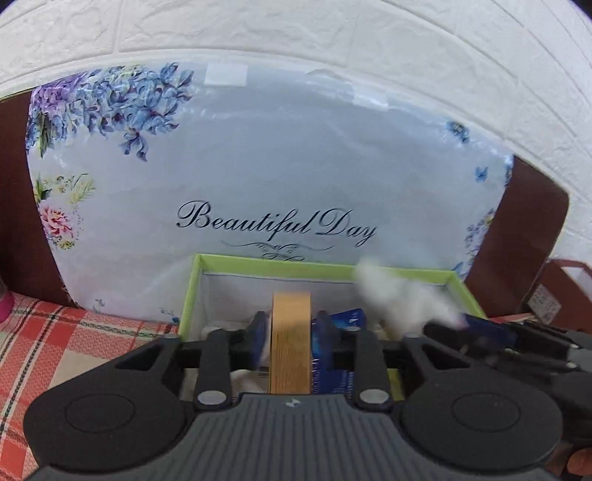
How far is it from the point at (464, 187) over to the point at (433, 159) in millimeters? Leave out the unit.
52
What depth does the camera see the point at (364, 245) at in millimeters? Leave out the unit.
251
Check the photo: how much farther is the point at (433, 159) than the point at (222, 86) in millimeters? Leave out the unit.
47
How far away from the viewer does the point at (464, 187) sit in millimeters? Leave out the unit.
228
How far is the point at (404, 233) from me, looking through this camera in millimeters? Leave out the unit.
250
Report the depth value at the point at (77, 323). (in millimeters) Leave out the unit.
237
i need the depth for the point at (107, 215)
(in millimeters) Leave out the unit.
200
